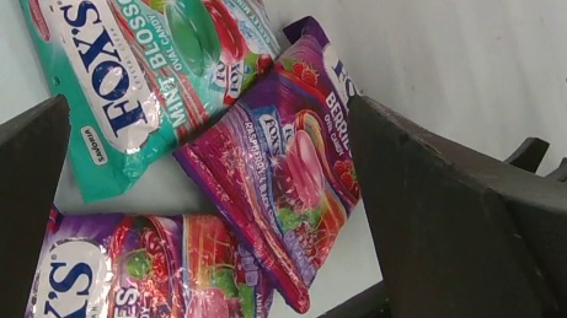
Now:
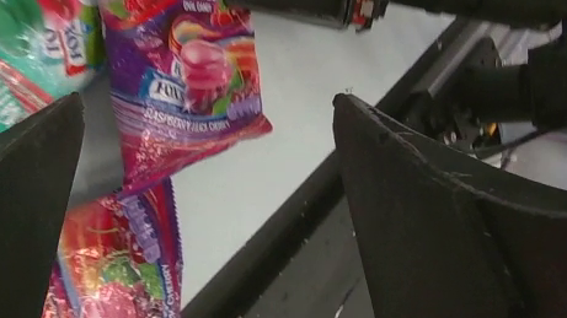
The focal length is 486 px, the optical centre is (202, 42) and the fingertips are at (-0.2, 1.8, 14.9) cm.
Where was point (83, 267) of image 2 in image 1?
[198, 264]
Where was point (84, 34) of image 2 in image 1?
[244, 74]
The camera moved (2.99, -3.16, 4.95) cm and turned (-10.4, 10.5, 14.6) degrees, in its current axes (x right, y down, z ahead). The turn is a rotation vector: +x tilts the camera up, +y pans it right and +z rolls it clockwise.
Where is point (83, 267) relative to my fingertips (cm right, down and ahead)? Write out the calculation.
Match in image 1: (198, 264)
Lens distortion: small
Corrected for the turn = (198, 264) rotated by (10.4, -10.5, -14.6) degrees = (154, 172)
Disparity in y = 172 - 267 = -95 px
Pixels from centre = 172 - 42 = 130 px
Depth = (focal length * move down - pixels from centre * move ahead) / disparity = (486 * (-3.16) - 130 * 4.95) / (-95) = (-1535.76 - 643.5) / (-95) = -2179.26 / (-95) = 22.9 cm
Right of the camera = (x - centre x) * depth / focal length = (83 - 202) * 22.9 / 486 = -5.6 cm
Down from the camera = (y - centre y) * depth / focal length = (267 - 42) * 22.9 / 486 = 10.6 cm
Offset = (right, down, depth) - fingertips = (-5.6, 10.6, 22.9) - (-0.2, 1.8, 14.9) = (-5.4, 8.8, 8.0) cm
Between the fingers? no
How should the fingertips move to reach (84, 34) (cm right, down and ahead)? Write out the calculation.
Match in image 1: (244, 74)
Lens distortion: small
Corrected for the turn = (244, 74) rotated by (10.4, -10.5, -14.6) degrees = (151, -14)
Disparity in x = 151 - 84 = 67 px
Pixels from centre = 151 - 202 = -51 px
Depth = (focal length * move right - pixels from centre * move ahead) / disparity = (486 * 2.99 - (-51) * 4.95) / 67 = (1453.14 - (-252.45)) / 67 = 1705.59 / 67 = 25.5 cm
Right of the camera = (x - centre x) * depth / focal length = (84 - 202) * 25.5 / 486 = -6.2 cm
Down from the camera = (y - centre y) * depth / focal length = (34 - 42) * 25.5 / 486 = -0.4 cm
Offset = (right, down, depth) - fingertips = (-6.2, -0.4, 25.5) - (-0.2, 1.8, 14.9) = (-6.0, -2.2, 10.6) cm
Between the fingers? no
